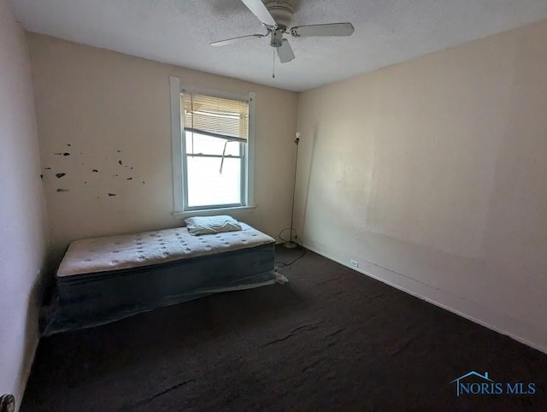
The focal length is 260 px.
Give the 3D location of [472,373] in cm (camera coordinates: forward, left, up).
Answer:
(176, -134, -114)

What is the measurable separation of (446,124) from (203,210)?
289cm

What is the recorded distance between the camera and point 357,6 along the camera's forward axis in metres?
1.76

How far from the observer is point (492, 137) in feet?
6.99

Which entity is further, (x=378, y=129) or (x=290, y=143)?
(x=290, y=143)

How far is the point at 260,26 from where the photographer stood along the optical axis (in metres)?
2.07

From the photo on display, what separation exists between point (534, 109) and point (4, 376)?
3647mm

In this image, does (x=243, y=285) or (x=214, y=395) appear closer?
(x=214, y=395)

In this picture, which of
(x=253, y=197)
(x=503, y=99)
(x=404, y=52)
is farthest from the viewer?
(x=253, y=197)

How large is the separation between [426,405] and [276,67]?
10.6 feet

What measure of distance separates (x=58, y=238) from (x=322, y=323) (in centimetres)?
273

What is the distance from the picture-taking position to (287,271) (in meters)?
3.30

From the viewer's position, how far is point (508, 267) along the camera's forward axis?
210 centimetres

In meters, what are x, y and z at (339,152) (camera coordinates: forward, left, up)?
(3.48, -0.89, 0.72)

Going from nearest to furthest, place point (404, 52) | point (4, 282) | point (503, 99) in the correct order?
point (4, 282), point (503, 99), point (404, 52)

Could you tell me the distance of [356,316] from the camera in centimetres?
238

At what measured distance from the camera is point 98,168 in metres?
2.76

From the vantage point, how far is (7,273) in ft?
4.77

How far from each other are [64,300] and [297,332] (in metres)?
1.87

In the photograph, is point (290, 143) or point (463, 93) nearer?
point (463, 93)

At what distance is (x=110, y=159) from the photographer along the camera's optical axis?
2.81 metres

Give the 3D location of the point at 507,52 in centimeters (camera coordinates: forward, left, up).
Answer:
(202, -181, 119)

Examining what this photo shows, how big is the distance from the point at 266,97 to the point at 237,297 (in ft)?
9.00
